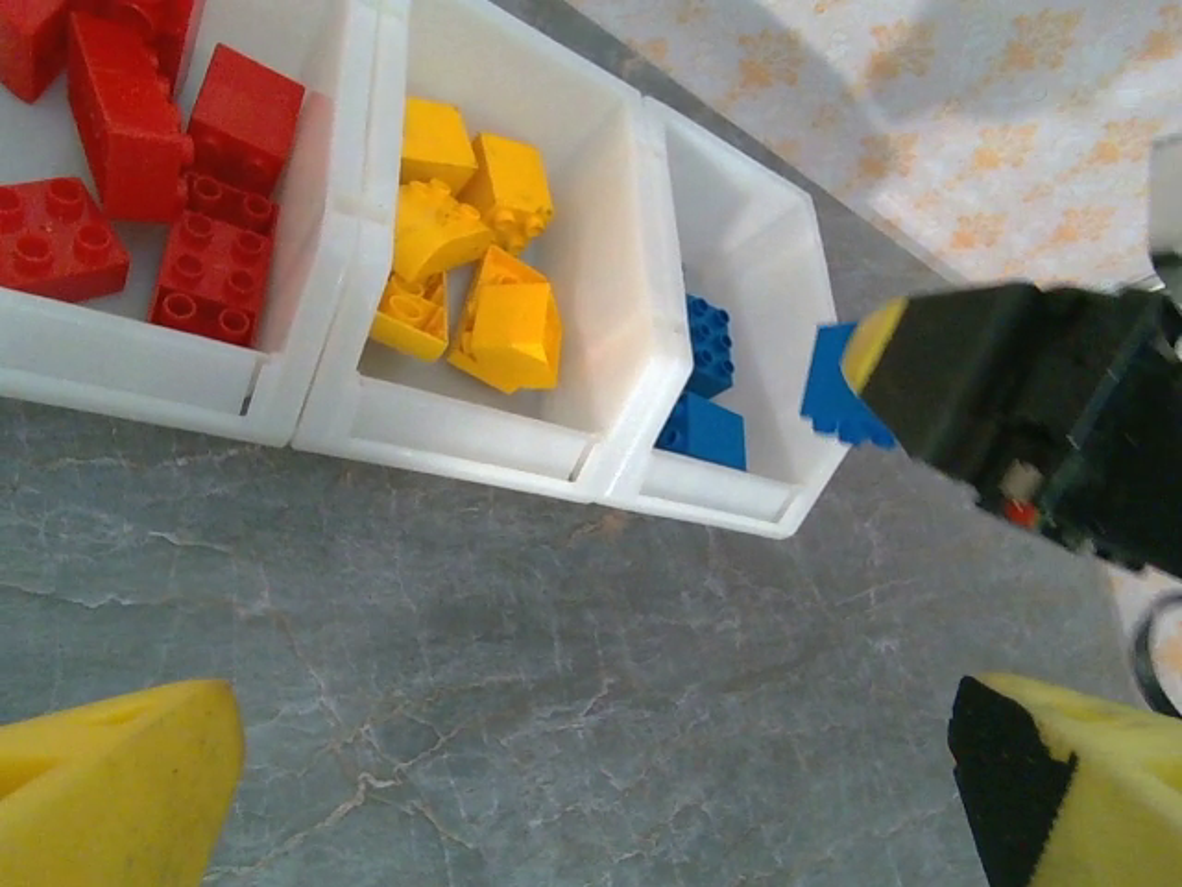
Which should a helper touch first if told to work through the objects from right to left in this photo, the yellow lego at column 506, row 189 or the blue brick at column 835, row 411? the blue brick
In which direction, rightward or leftward from the camera, would a sideways sweep of the yellow lego at column 506, row 189 bring it into contact with the blue brick at column 835, row 411? rightward
Suppose the gripper picks items starting from the bottom of the frame and working up. Which of the yellow brick at column 440, row 235 or the blue brick at column 835, row 411 does it pick first? the blue brick
